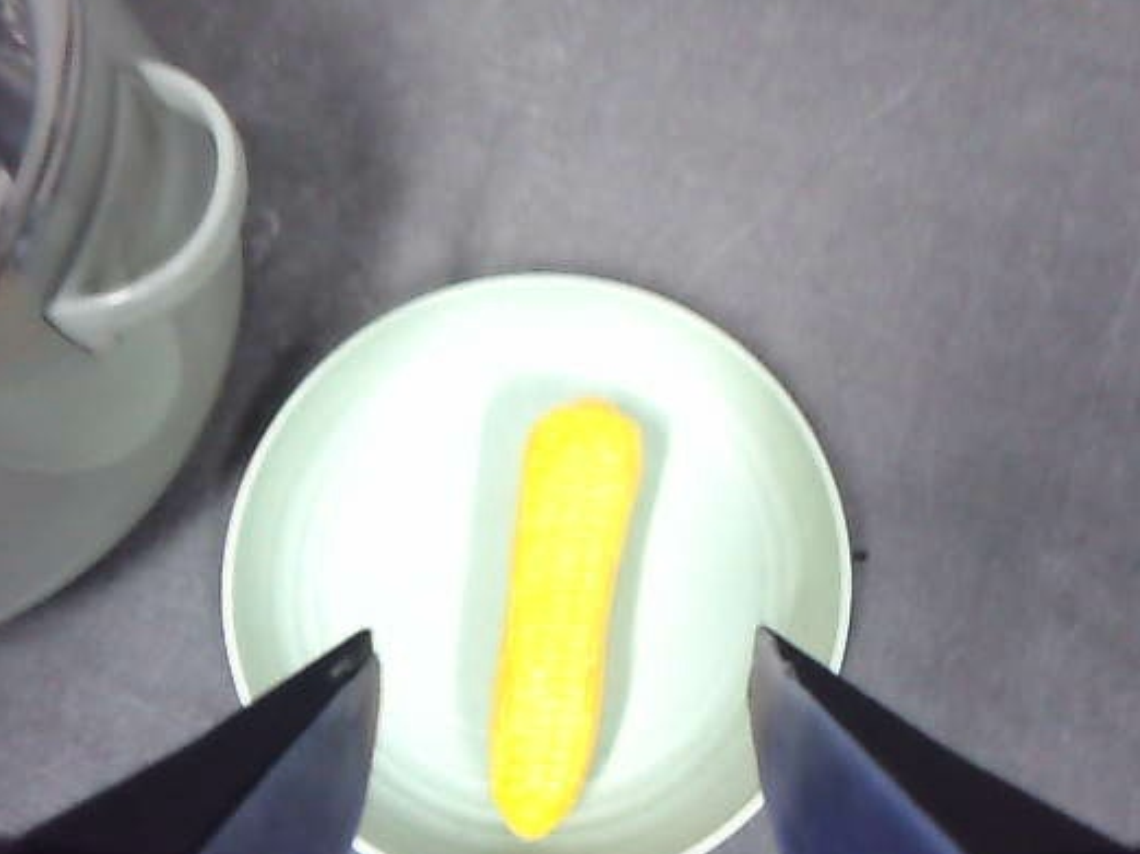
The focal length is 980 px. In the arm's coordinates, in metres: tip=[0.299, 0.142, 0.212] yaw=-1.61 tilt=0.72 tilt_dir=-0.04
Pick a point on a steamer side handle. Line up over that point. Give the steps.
Steamer side handle: pixel (230, 180)
Going straight down, the gripper lands at: (558, 744)
Error right in the picture ~ -0.083 m
Error up in the picture ~ 0.128 m
Picture right, in the arm's axes = (cos(yaw), sin(yaw)) = (cos(-1.61), sin(-1.61)) = (-0.039, -0.999)
Picture up, in the arm's axes = (-sin(yaw), cos(yaw)) = (0.999, -0.039)
Move = error right * picture right + error up * picture up = -0.083 * (-0.039, -0.999) + 0.128 * (0.999, -0.039) = (0.131, 0.078) m
New position = tip + move = (0.299, 0.142) + (0.131, 0.078) = (0.430, 0.220) m
Length of the move = sqrt(0.131**2 + 0.078**2) = 0.152 m
Lined up before moving (within 0.02 m)? 0.152 >= 0.02, so no
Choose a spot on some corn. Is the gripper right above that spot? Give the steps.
Corn: pixel (562, 599)
Going straight down, the gripper lands at: (558, 744)
Error right in the picture ~ 0.000 m
Error up in the picture ~ 0.042 m
Picture right, in the arm's axes = (cos(yaw), sin(yaw)) = (cos(-1.61), sin(-1.61)) = (-0.039, -0.999)
Picture up, in the arm's axes = (-sin(yaw), cos(yaw)) = (0.999, -0.039)
Move = error right * picture right + error up * picture up = 0.000 * (-0.039, -0.999) + 0.042 * (0.999, -0.039) = (0.042, -0.002) m
New position = tip + move = (0.299, 0.142) + (0.042, -0.002) = (0.341, 0.140) m
Length of the move = sqrt(0.042**2 + (-0.002)**2) = 0.042 m
Lined up (within 0.02 m)? 0.042 >= 0.02, so no
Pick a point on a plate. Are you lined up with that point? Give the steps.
Plate: pixel (333, 534)
Going straight down, the gripper lands at: (558, 744)
Error right in the picture ~ -0.079 m
Error up in the picture ~ 0.071 m
Picture right, in the arm's axes = (cos(yaw), sin(yaw)) = (cos(-1.61), sin(-1.61)) = (-0.039, -0.999)
Picture up, in the arm's axes = (-sin(yaw), cos(yaw)) = (0.999, -0.039)
Move = error right * picture right + error up * picture up = -0.079 * (-0.039, -0.999) + 0.071 * (0.999, -0.039) = (0.074, 0.076) m
New position = tip + move = (0.299, 0.142) + (0.074, 0.076) = (0.373, 0.218) m
Length of the move = sqrt(0.074**2 + 0.076**2) = 0.106 m
Lined up (within 0.02 m)? 0.106 >= 0.02, so no
